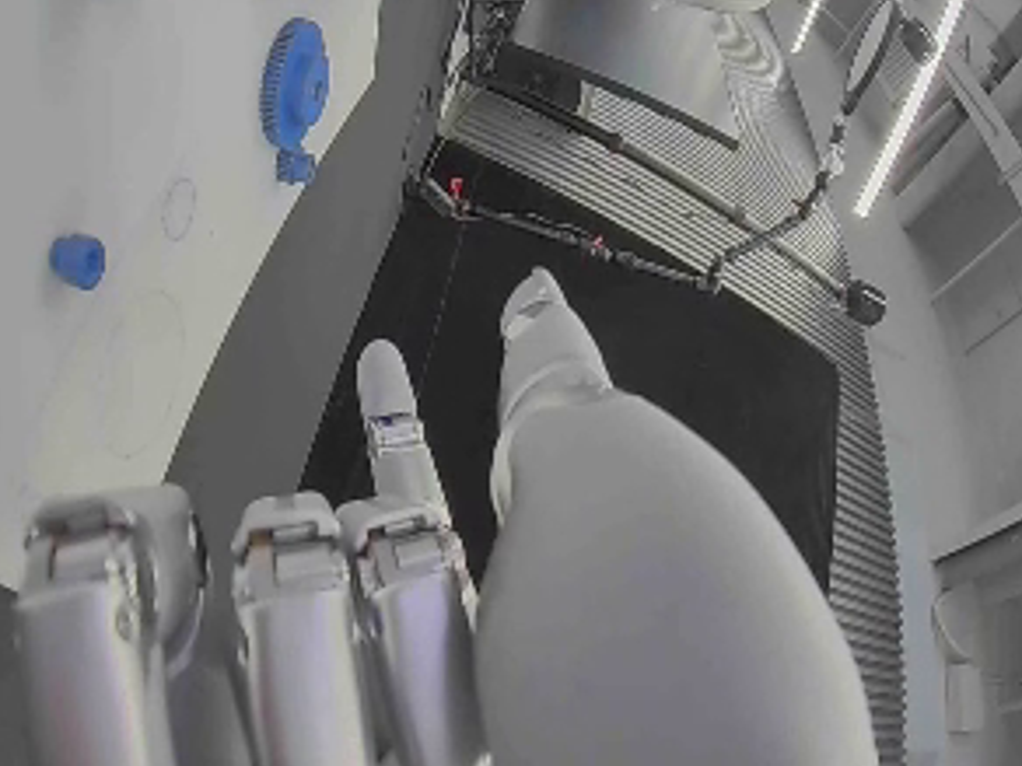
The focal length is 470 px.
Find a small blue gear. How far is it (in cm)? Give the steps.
Location: (295, 75)
Opposite edges: (283, 181), (304, 18)
Size in the image = sqrt((304 - 283)^2 + (181 - 18)^2) = 164 px
Physical size ≈ 7.9 cm
Distance = focal length * physical size / size in the image = 470 * 7.9 / 164 = 22.6 cm
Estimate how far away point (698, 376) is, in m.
1.16
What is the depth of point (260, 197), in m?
0.24
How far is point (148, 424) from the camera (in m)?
0.19
